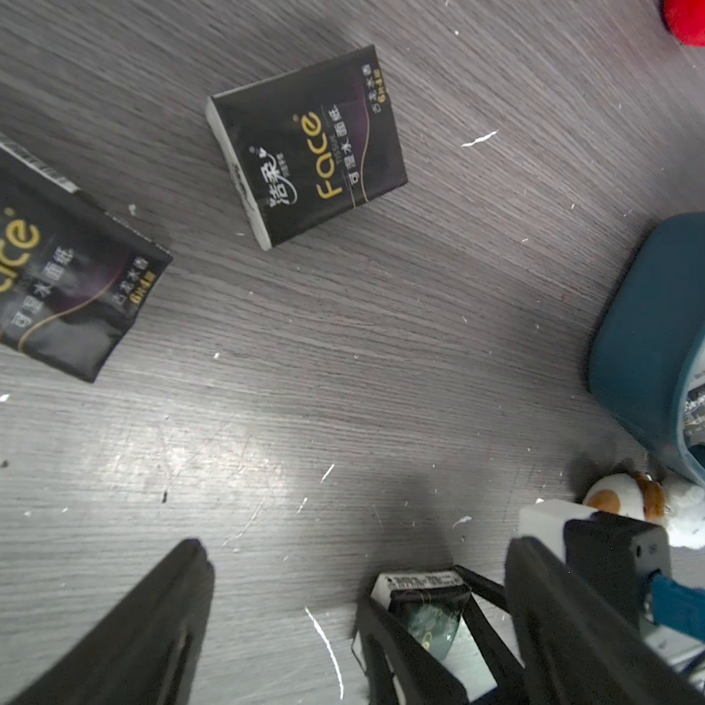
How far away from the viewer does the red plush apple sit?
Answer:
~22.4 cm.
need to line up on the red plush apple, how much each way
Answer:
Right 20.0 cm, up 13.6 cm.
